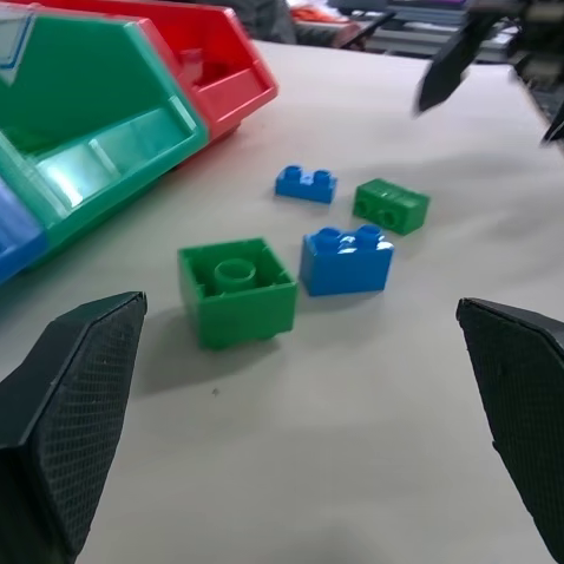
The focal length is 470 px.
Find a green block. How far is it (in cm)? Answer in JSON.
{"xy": [238, 292], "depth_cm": 14.7}
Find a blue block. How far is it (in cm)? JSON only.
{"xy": [348, 262], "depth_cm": 17.4}
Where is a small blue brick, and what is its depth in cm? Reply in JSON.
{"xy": [316, 185], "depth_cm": 24.9}
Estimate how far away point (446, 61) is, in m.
0.28
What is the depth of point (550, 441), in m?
0.07
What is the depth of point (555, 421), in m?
0.07
